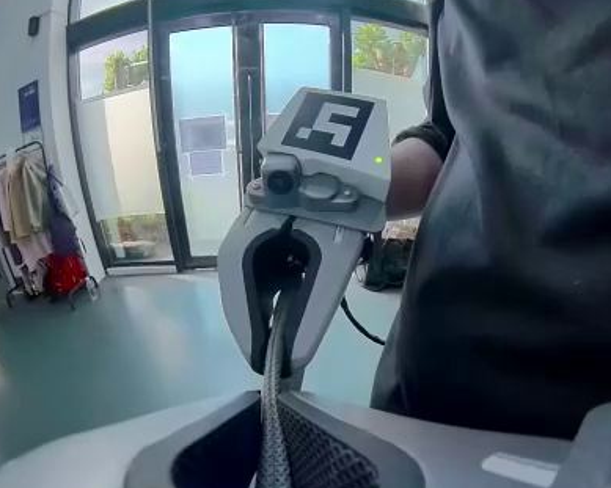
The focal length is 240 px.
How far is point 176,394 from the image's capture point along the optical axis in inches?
35.33

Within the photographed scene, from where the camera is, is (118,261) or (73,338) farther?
(118,261)

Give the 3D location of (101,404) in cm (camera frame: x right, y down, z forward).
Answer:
(-97.9, 76.4, 73.1)

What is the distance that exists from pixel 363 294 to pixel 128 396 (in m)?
1.691

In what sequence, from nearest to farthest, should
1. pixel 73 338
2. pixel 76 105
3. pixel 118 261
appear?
pixel 73 338 → pixel 76 105 → pixel 118 261

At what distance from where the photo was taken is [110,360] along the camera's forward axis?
0.979 meters

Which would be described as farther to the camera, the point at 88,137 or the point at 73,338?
the point at 88,137

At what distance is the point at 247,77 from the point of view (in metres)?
1.547

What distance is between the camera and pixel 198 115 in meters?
1.587

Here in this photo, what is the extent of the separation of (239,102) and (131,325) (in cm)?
175.9

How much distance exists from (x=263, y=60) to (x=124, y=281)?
2.116 meters

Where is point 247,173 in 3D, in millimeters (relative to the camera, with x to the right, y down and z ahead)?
(-437, -556, 1788)

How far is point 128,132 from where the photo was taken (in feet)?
4.951

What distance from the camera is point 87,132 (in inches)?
55.48

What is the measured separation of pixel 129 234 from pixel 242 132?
134.3 cm

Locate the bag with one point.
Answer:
[272,454]

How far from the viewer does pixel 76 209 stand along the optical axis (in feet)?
4.155

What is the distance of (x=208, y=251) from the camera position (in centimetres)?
199.0
